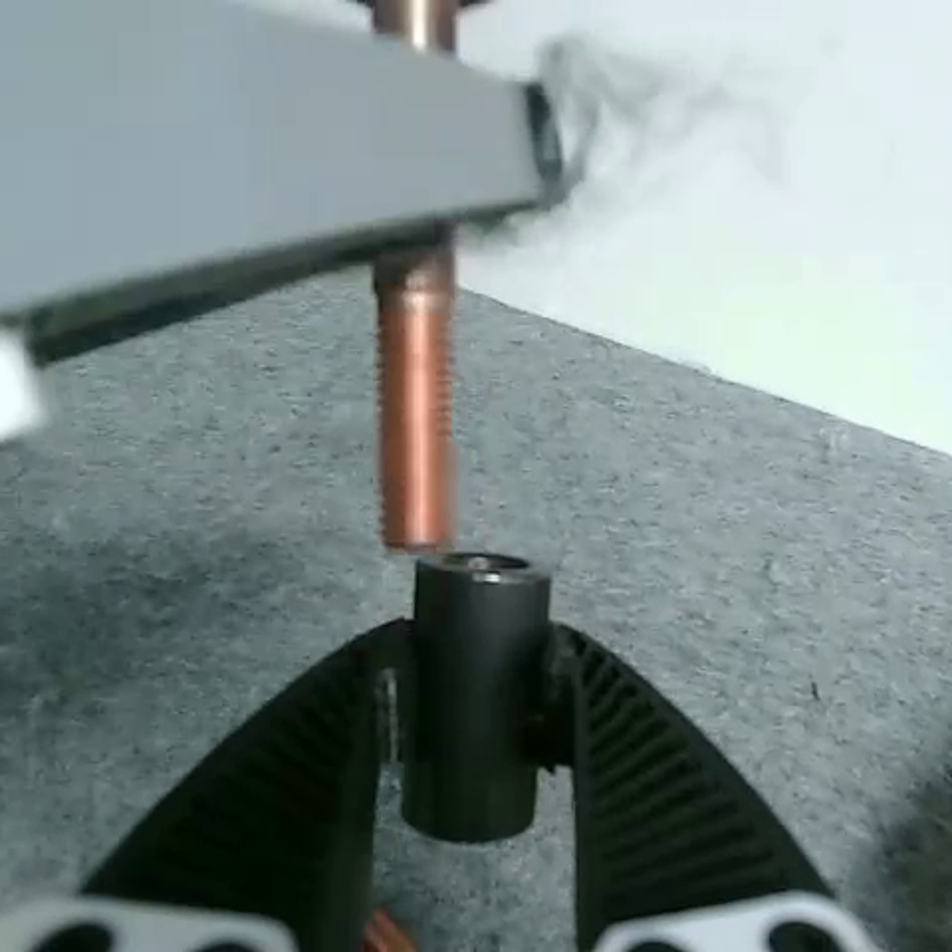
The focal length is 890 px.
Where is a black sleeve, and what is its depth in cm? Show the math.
Pixel: (475, 687)
Edges: (398, 692), (546, 703)
Size in the image = sqrt((546 - 398)^2 + (703 - 692)^2) = 148 px
True size ≈ 2.1 cm
Distance from the camera = focal length * true size / size in the image = 890 * 2.1 / 148 = 12.6 cm
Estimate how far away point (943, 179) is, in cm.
40.0
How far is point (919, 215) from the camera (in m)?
0.410
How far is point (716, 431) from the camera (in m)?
0.437
